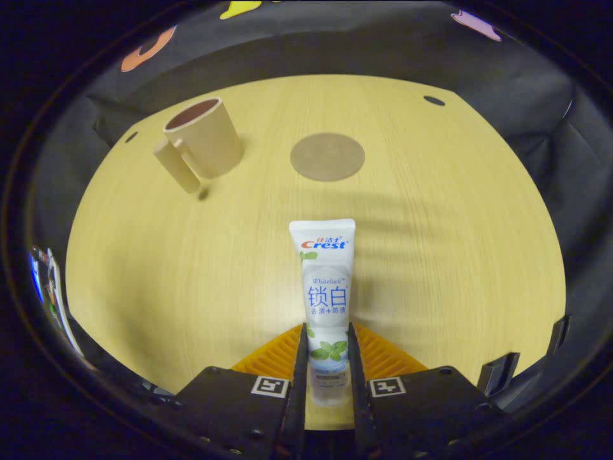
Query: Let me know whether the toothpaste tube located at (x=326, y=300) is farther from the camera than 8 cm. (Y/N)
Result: Y
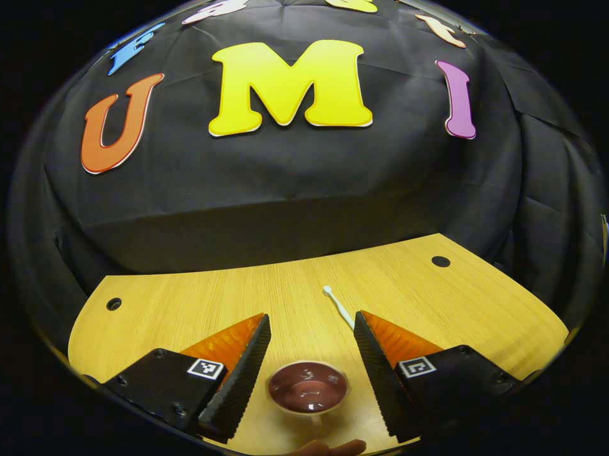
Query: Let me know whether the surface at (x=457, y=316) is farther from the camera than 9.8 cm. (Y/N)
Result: Y
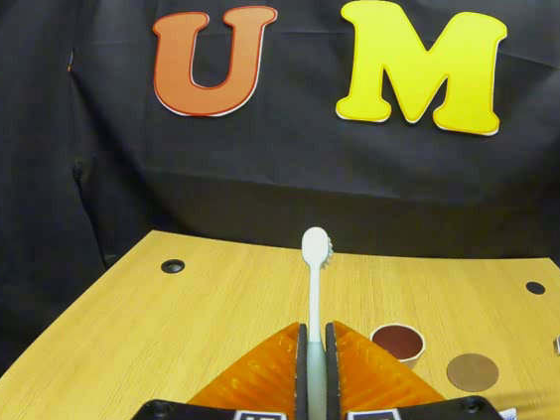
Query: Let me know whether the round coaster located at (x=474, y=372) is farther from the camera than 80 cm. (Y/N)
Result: N
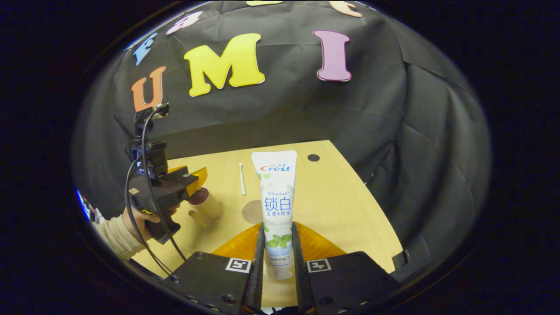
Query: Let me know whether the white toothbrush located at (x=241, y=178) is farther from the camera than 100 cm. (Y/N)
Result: N
